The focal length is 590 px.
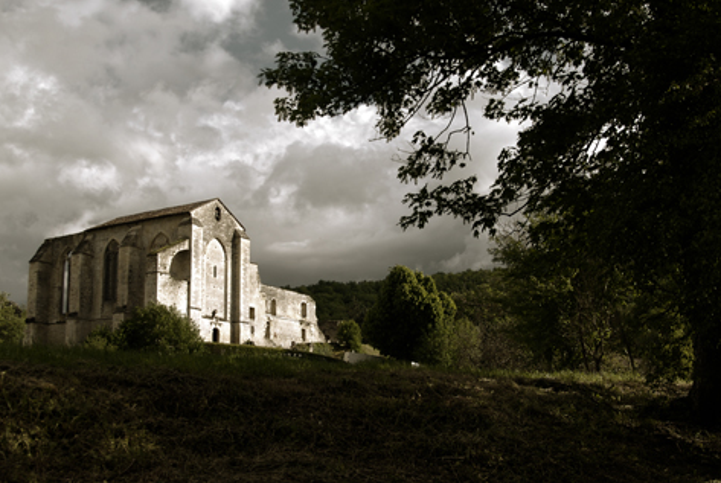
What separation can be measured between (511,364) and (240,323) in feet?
67.6

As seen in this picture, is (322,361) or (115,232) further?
(115,232)

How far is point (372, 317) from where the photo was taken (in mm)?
39373

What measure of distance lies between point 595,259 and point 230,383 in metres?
5.14

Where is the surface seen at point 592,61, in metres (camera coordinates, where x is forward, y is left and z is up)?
(8.39, -3.31, 2.57)

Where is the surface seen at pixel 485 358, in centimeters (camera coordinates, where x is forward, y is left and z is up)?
(3137, -666, -624)

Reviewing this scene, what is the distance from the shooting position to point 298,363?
982cm

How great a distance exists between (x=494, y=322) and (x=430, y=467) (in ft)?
77.8

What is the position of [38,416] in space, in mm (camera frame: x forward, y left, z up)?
(5530, 2950, -1610)

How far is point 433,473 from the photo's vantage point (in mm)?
5560

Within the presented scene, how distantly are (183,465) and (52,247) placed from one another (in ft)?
151

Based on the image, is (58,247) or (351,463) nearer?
(351,463)

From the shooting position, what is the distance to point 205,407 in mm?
6559

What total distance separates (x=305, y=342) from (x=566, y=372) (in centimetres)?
4265

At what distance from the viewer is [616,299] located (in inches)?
628

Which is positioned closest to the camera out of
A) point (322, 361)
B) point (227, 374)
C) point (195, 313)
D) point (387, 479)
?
point (387, 479)

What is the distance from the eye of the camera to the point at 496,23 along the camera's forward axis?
8213 millimetres

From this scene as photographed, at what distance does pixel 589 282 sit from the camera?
18189 millimetres

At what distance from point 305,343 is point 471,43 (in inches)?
1759

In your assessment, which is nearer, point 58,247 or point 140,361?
point 140,361

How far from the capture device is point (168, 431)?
589cm

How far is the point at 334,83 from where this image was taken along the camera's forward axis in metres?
8.03

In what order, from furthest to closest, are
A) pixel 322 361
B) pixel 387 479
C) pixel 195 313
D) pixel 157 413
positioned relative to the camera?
pixel 195 313 → pixel 322 361 → pixel 157 413 → pixel 387 479
